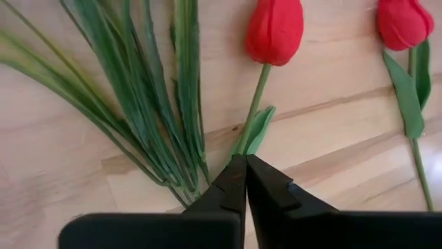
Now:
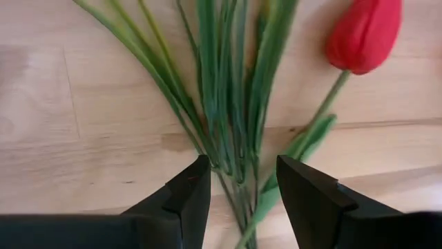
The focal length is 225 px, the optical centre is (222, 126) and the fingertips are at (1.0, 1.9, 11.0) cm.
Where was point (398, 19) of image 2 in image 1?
[300, 9]
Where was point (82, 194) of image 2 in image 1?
[27, 239]
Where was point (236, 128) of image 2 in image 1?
[174, 140]
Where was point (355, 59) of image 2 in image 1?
[269, 52]
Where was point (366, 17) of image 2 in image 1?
[267, 13]
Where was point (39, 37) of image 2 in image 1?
out of view
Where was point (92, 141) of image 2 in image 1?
[25, 183]
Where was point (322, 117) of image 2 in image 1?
[259, 111]
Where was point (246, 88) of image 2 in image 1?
[176, 100]
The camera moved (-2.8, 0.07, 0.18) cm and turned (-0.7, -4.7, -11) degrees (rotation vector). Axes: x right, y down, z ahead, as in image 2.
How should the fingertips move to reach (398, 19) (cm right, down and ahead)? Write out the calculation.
Match in image 1: (300, 9)
Lens distortion: small
Corrected for the turn = (300, 9) rotated by (0.7, 4.7, 11) degrees = (344, 21)
Shift in x = 344 - 398 = -54 px
Pixels from centre = 344 - 222 = 122 px
Depth = (focal length · move right - pixels from centre · move ahead) / shift = (225 · (-2.8) - 122 · 0.18) / (-54) = (-630 - 21.96) / (-54) = -651.96 / (-54) = 12.1 cm
Right of the camera ≈ 9.6 cm
Down from the camera ≈ -5.9 cm
From the fingertips = (right, down, depth) - fingertips = (9.6, -5.9, 12.1) - (1.0, 1.9, 11.0) = (8.6, -7.8, 1.1) cm
Between the fingers? no
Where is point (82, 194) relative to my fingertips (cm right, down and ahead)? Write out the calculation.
Match in image 1: (27, 239)
Lens distortion: small
Corrected for the turn = (27, 239) rotated by (0.7, 4.7, 11) degrees = (42, 194)
Shift in x = 42 - 82 = -40 px
Pixels from centre = 42 - 222 = -180 px
Depth = (focal length · move right - pixels from centre · move ahead) / shift = (225 · (-2.8) - (-180) · 0.18) / (-40) = (-630 - (-32.4)) / (-40) = -597.6 / (-40) = 14.9 cm
Right of the camera = (x - centre x) · depth / focal length = (82 - 222) · 14.9 / 225 = -9.3 cm
Down from the camera = (y - centre y) · depth / focal length = (194 - 126) · 14.9 / 225 = 4.5 cm
From the fingertips = (right, down, depth) - fingertips = (-9.3, 4.5, 14.9) - (1.0, 1.9, 11.0) = (-10.3, 2.6, 3.9) cm
Between the fingers? no
